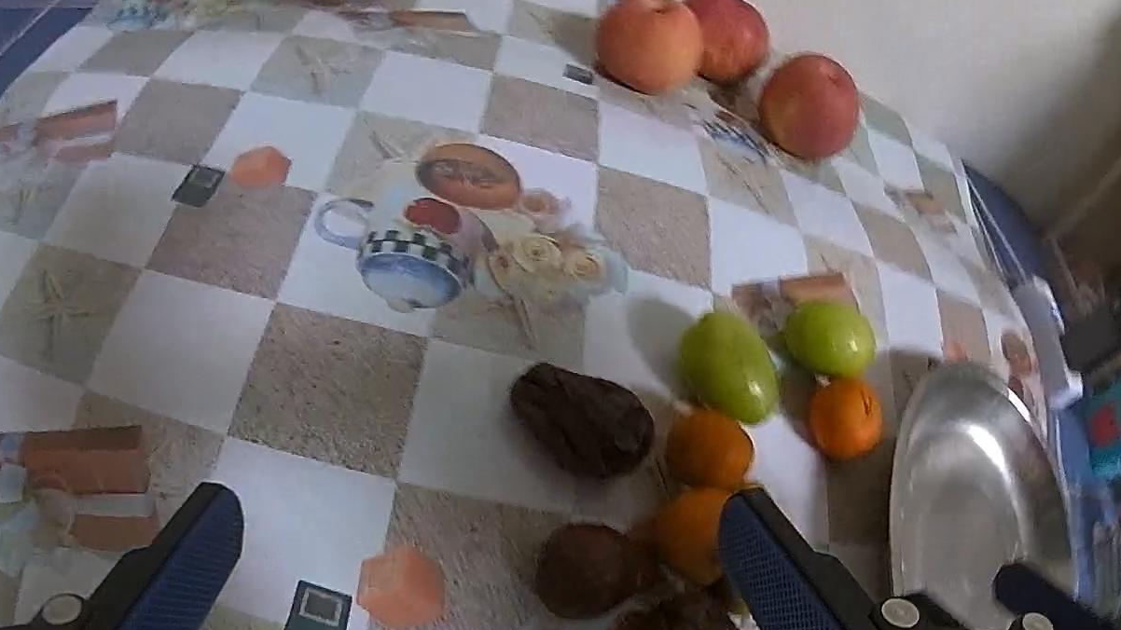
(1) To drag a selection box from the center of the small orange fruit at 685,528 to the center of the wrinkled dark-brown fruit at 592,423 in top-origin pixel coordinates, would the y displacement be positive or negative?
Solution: negative
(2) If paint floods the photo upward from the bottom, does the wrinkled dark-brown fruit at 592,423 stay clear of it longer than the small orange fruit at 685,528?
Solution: yes
